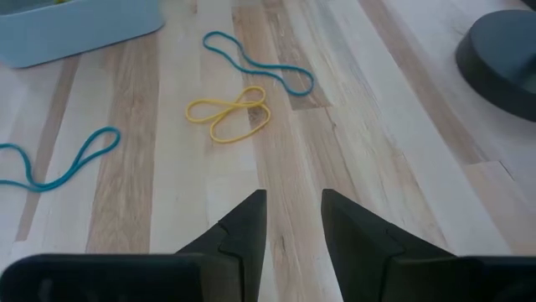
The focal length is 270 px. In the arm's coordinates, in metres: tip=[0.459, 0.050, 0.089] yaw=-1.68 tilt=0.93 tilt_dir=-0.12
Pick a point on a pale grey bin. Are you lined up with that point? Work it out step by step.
Pale grey bin: at (48, 30)
Going straight down, the gripper lands at: (281, 255)
Gap right in the image ≈ -0.234 m
Gap up in the image ≈ 0.206 m
Image right, in the arm's axes = (cos(yaw), sin(yaw)) = (cos(-1.68), sin(-1.68)) = (-0.109, -0.994)
Image up, in the arm's axes = (-sin(yaw), cos(yaw)) = (0.994, -0.109)
Move = gap right × image right + gap up × image up = -0.234 × (-0.109, -0.994) + 0.206 × (0.994, -0.109) = (0.230, 0.210) m
Target = tip + move = (0.459, 0.050) + (0.230, 0.210) = (0.689, 0.260) m
Length of the move = √(0.230² + 0.210²) = 0.311 m
Lined up (within 0.02 m)? 0.311 ≥ 0.02, so no
